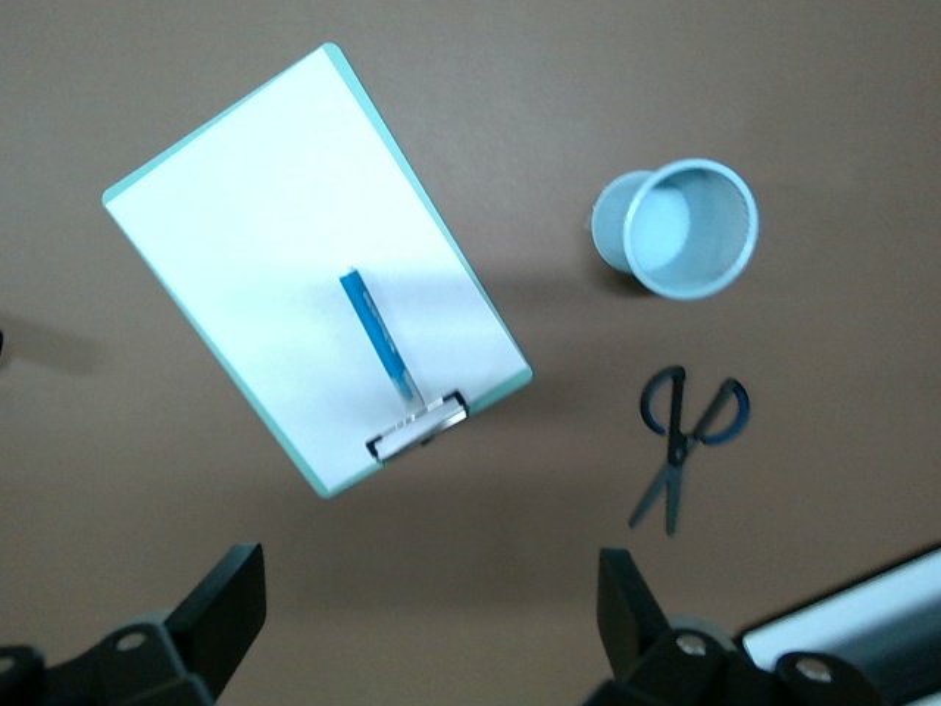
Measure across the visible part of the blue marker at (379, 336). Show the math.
True size ~ 13.0 cm
Edges: (348, 274), (417, 410)
Size in pixels = sqrt((417 - 348)**2 + (410 - 274)**2) = 153 px
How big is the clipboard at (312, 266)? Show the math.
True size ~ 26.9 cm
Edges: (216, 118), (402, 404)
Size in pixels = sqrt((402 - 216)**2 + (404 - 118)**2) = 341 px
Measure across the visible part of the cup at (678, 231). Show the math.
True size ~ 11.3 cm
Edges: (599, 251), (757, 213)
Size in pixels = sqrt((757 - 599)**2 + (251 - 213)**2) = 163 px
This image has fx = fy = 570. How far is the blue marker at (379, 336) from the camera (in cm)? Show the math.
Depth = focal length * true size / size in pixels = 570 * 13.0 / 153 = 48.4 cm
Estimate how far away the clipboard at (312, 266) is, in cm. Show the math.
Depth = focal length * true size / size in pixels = 570 * 26.9 / 341 = 45.0 cm
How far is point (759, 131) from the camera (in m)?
0.452
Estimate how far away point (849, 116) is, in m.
0.451
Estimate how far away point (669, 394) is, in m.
0.503
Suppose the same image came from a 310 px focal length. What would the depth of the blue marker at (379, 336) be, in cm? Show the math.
Depth = focal length * true size / size in pixels = 310 * 13.0 / 153 = 26.3 cm
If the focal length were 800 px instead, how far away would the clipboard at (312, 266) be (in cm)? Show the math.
Depth = focal length * true size / size in pixels = 800 * 26.9 / 341 = 63.1 cm
